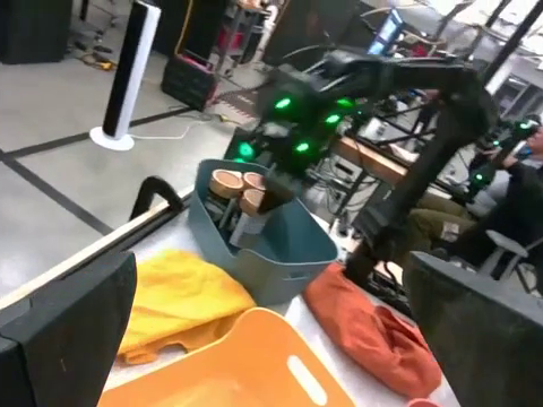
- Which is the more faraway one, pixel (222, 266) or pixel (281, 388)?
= pixel (222, 266)
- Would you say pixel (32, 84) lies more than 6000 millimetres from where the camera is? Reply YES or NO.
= NO
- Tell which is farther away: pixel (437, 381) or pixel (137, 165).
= pixel (137, 165)
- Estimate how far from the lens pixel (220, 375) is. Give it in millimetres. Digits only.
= 452
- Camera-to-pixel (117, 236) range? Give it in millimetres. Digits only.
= 573
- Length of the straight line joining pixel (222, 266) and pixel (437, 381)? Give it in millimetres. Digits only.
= 378
